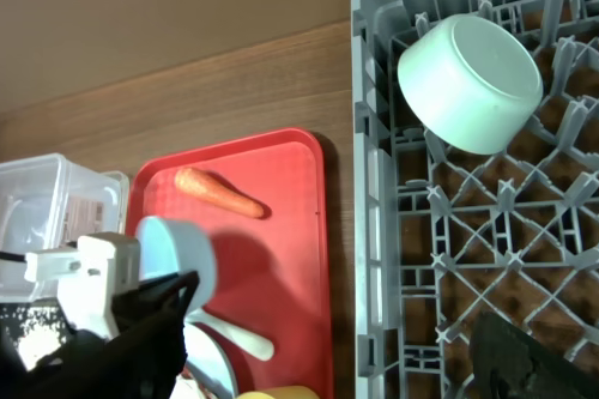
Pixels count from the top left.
Looking down from my wrist, is the red tray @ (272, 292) off to my left? (Y/N)
Answer: Y.
What distance separates the carrot from the camera?
Answer: 18.5 inches.
From the wrist camera, does the carrot show up left or right of the gripper?
Answer: Left.
